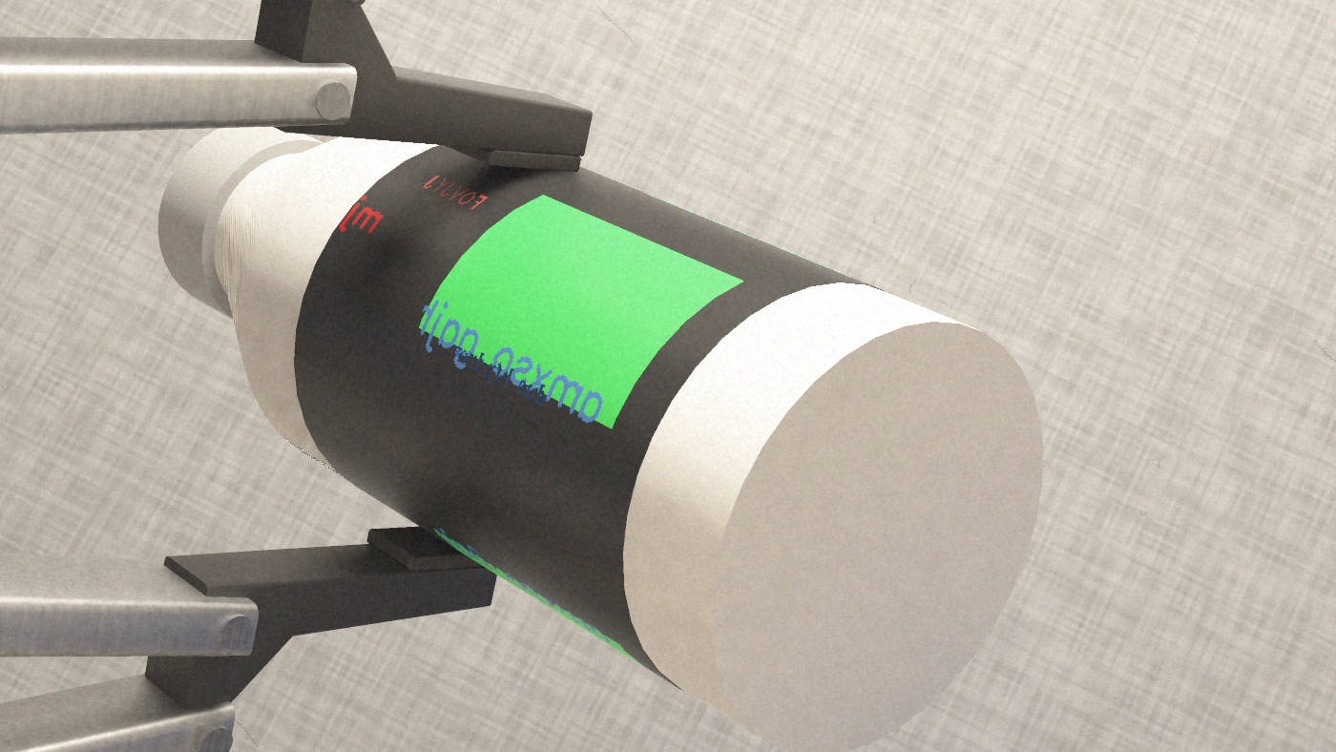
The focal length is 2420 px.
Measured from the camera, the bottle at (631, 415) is 0.270 m away.
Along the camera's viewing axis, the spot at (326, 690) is 0.526 m out.
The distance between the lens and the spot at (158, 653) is 0.291 m.
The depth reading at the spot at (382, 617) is 0.316 m.
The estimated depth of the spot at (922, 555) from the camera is 0.280 m.
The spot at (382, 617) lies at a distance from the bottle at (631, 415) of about 0.063 m.
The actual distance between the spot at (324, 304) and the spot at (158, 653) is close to 0.050 m.
